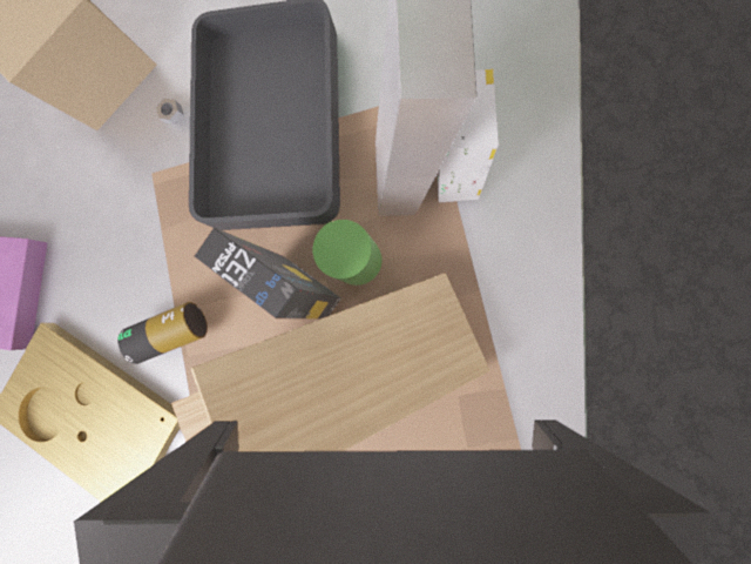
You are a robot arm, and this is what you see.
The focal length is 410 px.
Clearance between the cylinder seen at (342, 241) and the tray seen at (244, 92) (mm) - 20 mm
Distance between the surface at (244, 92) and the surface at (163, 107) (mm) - 78 mm
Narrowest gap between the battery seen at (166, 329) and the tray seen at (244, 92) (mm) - 65 mm
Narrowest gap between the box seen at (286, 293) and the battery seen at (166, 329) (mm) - 66 mm
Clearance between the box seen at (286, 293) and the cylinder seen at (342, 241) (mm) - 12 mm
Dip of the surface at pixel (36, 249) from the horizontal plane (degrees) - 90°
